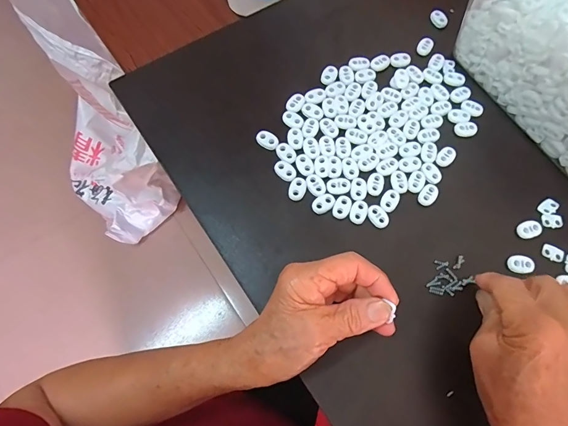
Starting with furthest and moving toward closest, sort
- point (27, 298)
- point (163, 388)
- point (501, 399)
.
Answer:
point (27, 298), point (163, 388), point (501, 399)

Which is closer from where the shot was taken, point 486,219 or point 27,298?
point 486,219

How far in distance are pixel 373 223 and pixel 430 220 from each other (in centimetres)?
5.4

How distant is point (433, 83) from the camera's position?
36.0 centimetres

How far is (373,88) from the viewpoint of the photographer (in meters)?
0.357

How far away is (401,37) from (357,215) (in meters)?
0.223

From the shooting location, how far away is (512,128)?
1.118 ft

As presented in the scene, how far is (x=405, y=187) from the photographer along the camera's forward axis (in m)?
0.321

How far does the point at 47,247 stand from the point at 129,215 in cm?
50.7

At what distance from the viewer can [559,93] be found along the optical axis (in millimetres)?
283

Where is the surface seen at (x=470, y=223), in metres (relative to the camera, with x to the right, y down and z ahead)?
(0.174, 0.009, 0.310)

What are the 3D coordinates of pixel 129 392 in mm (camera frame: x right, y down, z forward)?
(-118, 139, 281)

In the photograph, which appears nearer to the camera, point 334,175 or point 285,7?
point 334,175

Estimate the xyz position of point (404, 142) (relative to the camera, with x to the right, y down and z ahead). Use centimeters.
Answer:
(12.0, -7.0, 33.7)

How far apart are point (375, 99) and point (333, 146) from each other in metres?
0.072

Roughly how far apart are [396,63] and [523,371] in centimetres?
31.0

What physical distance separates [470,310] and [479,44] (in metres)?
0.260

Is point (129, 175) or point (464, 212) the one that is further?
point (129, 175)

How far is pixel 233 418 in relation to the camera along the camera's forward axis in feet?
1.230

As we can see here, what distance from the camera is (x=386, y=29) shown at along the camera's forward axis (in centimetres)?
38.9

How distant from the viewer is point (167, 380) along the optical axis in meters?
0.264

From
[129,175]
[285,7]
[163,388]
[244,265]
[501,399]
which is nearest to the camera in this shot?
[501,399]

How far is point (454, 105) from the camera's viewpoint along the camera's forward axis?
350 mm
